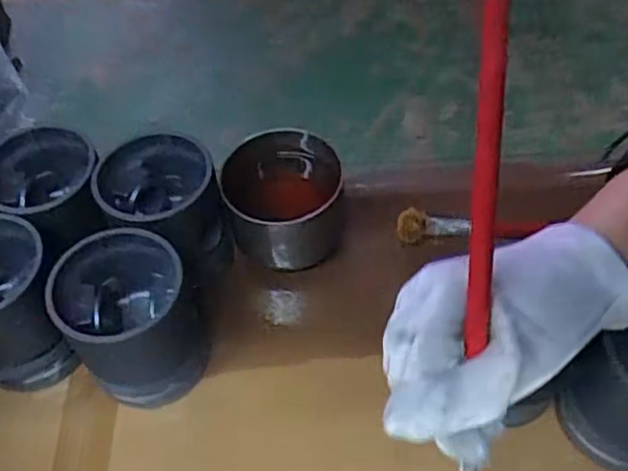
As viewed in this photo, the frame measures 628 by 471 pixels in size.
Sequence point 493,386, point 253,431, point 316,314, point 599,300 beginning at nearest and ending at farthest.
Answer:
point 493,386 → point 599,300 → point 253,431 → point 316,314

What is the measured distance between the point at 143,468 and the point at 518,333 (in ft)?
1.06

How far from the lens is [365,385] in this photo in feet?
1.69

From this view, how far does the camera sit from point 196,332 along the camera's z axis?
51.8 centimetres

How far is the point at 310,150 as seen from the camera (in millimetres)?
578

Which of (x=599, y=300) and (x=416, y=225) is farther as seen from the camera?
(x=416, y=225)

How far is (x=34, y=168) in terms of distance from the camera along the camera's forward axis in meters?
0.57

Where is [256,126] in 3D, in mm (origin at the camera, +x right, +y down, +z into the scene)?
(-214, -401, 2460)

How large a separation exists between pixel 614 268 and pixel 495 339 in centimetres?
7.2

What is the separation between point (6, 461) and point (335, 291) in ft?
0.97

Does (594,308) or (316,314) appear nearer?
(594,308)

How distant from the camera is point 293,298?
571mm

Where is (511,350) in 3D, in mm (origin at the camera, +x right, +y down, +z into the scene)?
(81, 47, 268)

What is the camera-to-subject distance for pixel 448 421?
264 mm

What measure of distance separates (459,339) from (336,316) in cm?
28.5

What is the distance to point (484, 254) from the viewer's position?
274 millimetres

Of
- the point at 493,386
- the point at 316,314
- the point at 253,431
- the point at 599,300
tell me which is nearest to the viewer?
the point at 493,386

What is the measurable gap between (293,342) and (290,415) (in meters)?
0.06

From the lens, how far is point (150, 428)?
0.49 metres

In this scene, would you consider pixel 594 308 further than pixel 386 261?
No

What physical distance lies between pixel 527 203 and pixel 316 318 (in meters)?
0.23

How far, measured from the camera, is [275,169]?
58.2cm

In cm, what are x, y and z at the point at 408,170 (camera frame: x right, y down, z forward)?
(9.0, -6.2, 63.1)
